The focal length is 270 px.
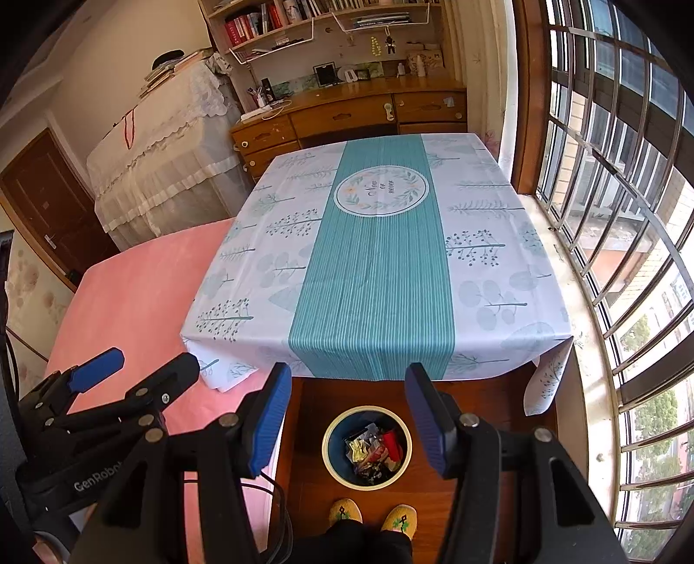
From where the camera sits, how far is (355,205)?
51.2 cm

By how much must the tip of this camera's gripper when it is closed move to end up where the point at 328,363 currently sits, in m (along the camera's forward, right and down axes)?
(0.273, -0.031, 0.063)

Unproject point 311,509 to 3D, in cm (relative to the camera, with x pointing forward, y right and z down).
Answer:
(71.7, -12.8, 74.9)

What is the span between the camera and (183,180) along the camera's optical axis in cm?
120.5

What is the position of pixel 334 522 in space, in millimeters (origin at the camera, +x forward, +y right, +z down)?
(650, -45, 741)

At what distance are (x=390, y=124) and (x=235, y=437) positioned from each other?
1297 millimetres

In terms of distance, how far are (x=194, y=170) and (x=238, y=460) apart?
155.4cm

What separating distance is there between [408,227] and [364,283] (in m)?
0.136

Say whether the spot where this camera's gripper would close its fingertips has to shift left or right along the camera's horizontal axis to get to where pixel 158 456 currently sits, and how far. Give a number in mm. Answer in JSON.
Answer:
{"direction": "left", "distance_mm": 58}

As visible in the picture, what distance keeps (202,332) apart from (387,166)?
0.542 m

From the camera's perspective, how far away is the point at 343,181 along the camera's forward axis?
57.8cm

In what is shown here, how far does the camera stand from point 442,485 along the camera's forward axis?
685 mm

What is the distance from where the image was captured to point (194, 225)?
57.52 inches

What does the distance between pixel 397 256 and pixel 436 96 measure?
38.85 inches

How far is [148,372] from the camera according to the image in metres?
0.560

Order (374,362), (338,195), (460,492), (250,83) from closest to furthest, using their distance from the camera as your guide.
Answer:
(460,492)
(374,362)
(338,195)
(250,83)

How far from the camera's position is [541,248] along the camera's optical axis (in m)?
0.356

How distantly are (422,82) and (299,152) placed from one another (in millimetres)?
799

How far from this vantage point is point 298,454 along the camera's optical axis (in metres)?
0.848

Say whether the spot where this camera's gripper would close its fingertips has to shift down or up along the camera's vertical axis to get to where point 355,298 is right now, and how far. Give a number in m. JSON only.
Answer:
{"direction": "up", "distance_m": 0.037}

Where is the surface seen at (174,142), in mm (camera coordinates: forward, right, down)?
(1061, -977, -881)

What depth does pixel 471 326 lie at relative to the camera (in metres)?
0.320

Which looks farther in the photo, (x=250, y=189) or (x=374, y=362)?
(x=250, y=189)

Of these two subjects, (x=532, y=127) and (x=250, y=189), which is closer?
(x=532, y=127)

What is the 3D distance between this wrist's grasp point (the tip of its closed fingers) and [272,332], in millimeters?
278

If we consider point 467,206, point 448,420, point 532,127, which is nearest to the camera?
point 448,420

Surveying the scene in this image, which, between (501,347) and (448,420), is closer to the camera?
(448,420)
